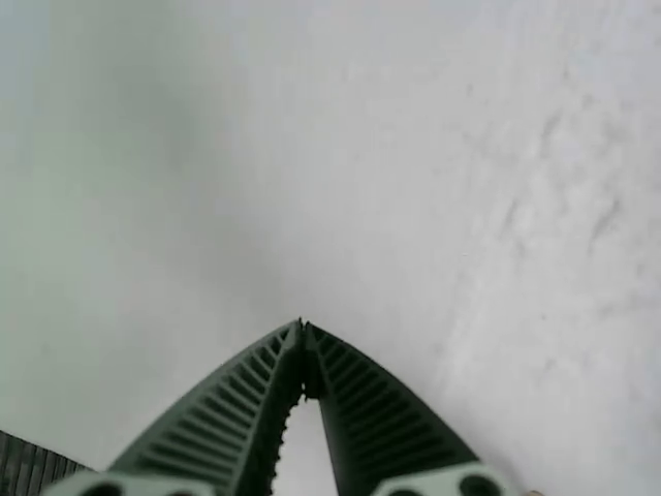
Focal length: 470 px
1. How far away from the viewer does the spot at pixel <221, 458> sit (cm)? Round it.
8
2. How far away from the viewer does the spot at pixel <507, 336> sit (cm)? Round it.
26
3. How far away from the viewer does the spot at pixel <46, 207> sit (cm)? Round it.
31
